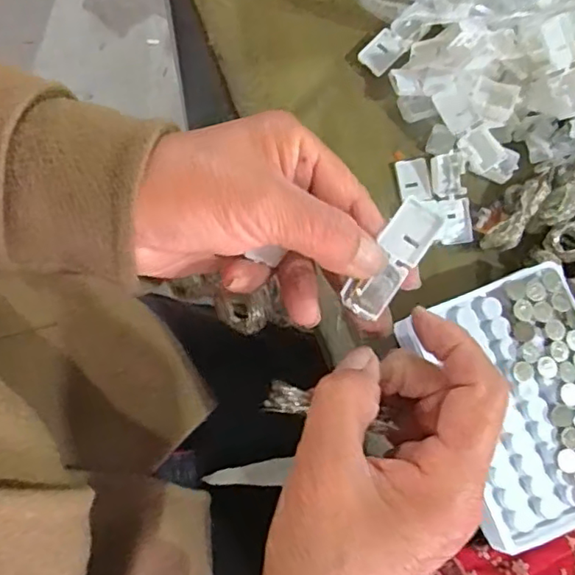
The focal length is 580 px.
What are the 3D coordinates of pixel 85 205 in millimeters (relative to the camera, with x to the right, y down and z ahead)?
(-75, -31, 213)

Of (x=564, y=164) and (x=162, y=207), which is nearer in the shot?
(x=162, y=207)

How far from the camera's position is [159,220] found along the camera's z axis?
21.6 cm

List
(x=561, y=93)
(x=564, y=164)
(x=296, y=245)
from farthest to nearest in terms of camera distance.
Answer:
(x=564, y=164) → (x=561, y=93) → (x=296, y=245)

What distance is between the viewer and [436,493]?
7.75 inches

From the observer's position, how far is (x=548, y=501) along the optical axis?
11.71 inches

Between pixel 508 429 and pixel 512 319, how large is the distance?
58mm

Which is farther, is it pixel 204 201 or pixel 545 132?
pixel 545 132

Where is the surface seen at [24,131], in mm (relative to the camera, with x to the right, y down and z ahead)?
(-97, -58, 213)

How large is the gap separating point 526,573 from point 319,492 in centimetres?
16.7

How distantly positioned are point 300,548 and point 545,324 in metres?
0.186

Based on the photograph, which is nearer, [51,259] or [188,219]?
[188,219]

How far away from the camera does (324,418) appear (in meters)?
0.215

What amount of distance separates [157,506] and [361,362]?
0.184m

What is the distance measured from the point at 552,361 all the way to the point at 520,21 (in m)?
0.200

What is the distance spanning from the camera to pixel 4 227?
22.5cm

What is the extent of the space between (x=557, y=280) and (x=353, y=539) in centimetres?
19.6

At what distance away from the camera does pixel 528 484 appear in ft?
0.975

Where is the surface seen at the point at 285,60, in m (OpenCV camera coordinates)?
(-0.001, -0.144, 0.364)

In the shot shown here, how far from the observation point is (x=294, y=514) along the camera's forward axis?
206mm

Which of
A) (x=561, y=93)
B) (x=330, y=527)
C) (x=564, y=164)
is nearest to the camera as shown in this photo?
(x=330, y=527)

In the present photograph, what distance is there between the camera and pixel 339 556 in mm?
198

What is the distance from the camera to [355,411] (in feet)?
0.708
